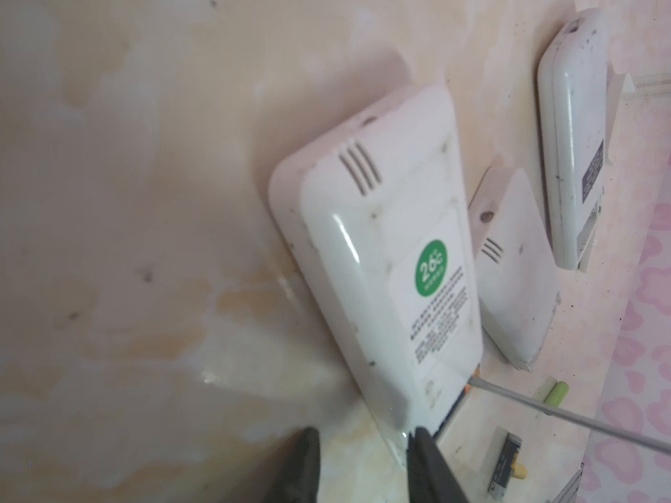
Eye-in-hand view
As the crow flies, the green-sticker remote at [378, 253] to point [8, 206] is 6.0 cm.
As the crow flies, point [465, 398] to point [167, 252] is 15.4 cm.
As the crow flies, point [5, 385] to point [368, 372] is 7.0 cm.
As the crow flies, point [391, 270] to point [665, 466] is 79.1 cm.
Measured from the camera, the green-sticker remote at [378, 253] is 7.2 cm away.
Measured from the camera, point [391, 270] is 7.5 cm away.
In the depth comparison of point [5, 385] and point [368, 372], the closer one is point [5, 385].
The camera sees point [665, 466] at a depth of 50.4 cm.
